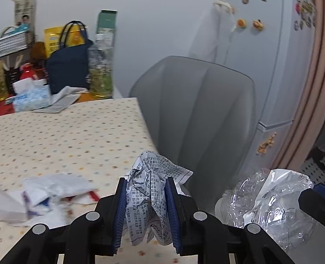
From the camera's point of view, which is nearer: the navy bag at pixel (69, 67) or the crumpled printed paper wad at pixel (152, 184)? the crumpled printed paper wad
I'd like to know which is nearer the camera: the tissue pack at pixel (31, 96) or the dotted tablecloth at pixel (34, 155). the dotted tablecloth
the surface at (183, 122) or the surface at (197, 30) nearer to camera the surface at (183, 122)
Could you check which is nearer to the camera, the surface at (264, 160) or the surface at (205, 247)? the surface at (205, 247)
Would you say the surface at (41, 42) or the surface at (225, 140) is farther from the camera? the surface at (41, 42)
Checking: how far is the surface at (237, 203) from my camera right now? 14.0 cm
